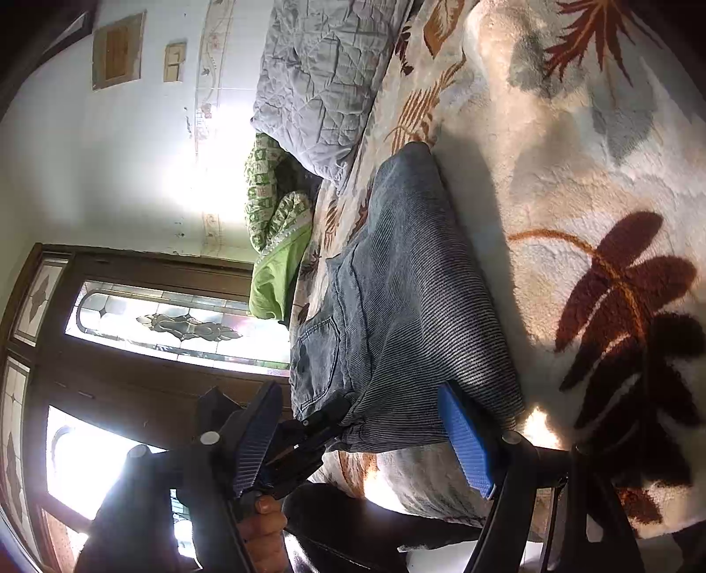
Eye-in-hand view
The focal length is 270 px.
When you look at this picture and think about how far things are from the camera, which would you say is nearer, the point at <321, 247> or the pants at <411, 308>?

The pants at <411, 308> sits closer.

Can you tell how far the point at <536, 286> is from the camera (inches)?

3.3 in or so.

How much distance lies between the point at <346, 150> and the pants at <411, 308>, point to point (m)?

I get 0.465 m.

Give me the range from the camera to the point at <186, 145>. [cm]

The camera is 79.7 cm from the point at <186, 145>.

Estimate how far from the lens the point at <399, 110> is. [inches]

About 10.9 in from the camera.

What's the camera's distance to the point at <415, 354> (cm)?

Approximately 13.2 cm.

